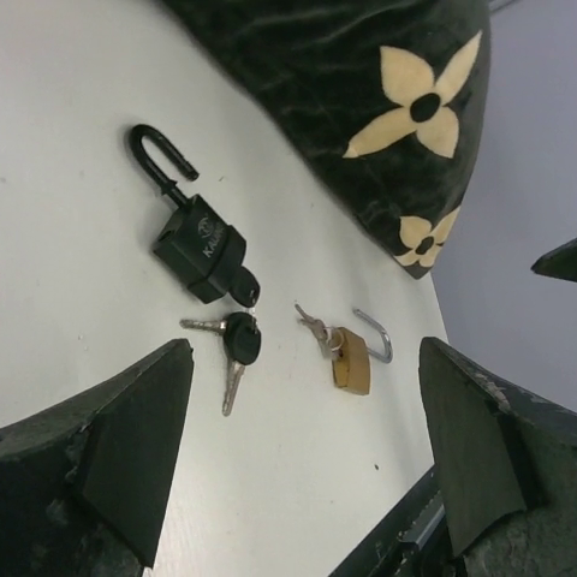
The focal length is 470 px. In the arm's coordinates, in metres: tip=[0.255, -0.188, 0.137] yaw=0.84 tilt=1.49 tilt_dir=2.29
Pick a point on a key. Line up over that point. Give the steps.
Key: pixel (241, 335)
Spot straight below the gripper: (68, 416)
Gap right in the image ≈ 0.094 m
Gap up in the image ≈ 0.073 m
Image right, in the arm's axes = (cos(yaw), sin(yaw)) = (cos(0.84), sin(0.84)) = (0.667, 0.745)
Image up, in the arm's axes = (-sin(yaw), cos(yaw)) = (-0.745, 0.667)
Move = gap right × image right + gap up × image up = 0.094 × (0.667, 0.745) + 0.073 × (-0.745, 0.667) = (0.008, 0.119) m
Target = tip + move = (0.255, -0.188) + (0.008, 0.119) = (0.263, -0.069) m
Distance to move = √(0.008² + 0.119²) = 0.119 m
Lined up before the move (within 0.02 m)? 0.119 ≥ 0.02, so no
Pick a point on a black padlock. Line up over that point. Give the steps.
Black padlock: pixel (203, 249)
Spot straight below the gripper: (68, 416)
Gap right in the image ≈ 0.041 m
Gap up in the image ≈ 0.106 m
Image right, in the arm's axes = (cos(yaw), sin(yaw)) = (cos(0.84), sin(0.84)) = (0.667, 0.745)
Image up, in the arm's axes = (-sin(yaw), cos(yaw)) = (-0.745, 0.667)
Move = gap right × image right + gap up × image up = 0.041 × (0.667, 0.745) + 0.106 × (-0.745, 0.667) = (-0.052, 0.101) m
Target = tip + move = (0.255, -0.188) + (-0.052, 0.101) = (0.203, -0.087) m
Distance to move = √((-0.052)² + 0.101²) = 0.114 m
Lined up before the move (within 0.02 m)? 0.114 ≥ 0.02, so no
